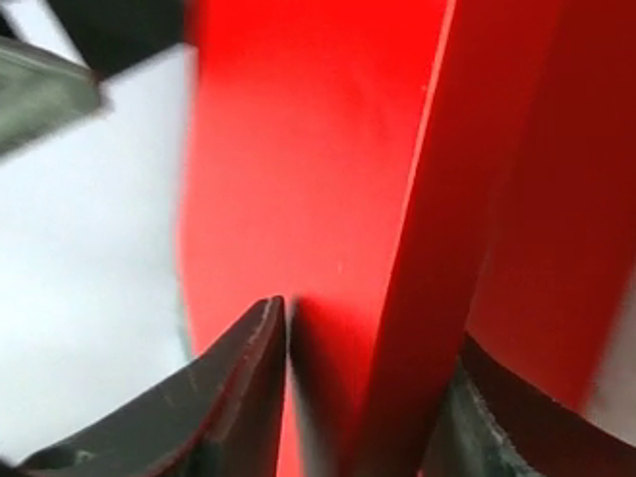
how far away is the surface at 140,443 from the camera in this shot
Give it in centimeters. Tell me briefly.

The scene depth at the surface at 140,443 is 7.8 cm.

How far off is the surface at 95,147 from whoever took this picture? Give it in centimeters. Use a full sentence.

The estimated depth of the surface at 95,147 from the camera is 71.1 cm.

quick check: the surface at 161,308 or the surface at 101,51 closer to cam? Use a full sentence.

Weighing the surface at 161,308 against the surface at 101,51 for camera distance, the nearer is the surface at 101,51.

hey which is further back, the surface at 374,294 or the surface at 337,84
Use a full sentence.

Given the surface at 374,294 and the surface at 337,84, the farther one from the lens is the surface at 337,84.

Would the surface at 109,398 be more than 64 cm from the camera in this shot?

Yep.

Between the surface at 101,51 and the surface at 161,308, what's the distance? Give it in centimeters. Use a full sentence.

The straight-line distance between the surface at 101,51 and the surface at 161,308 is 54.2 cm.

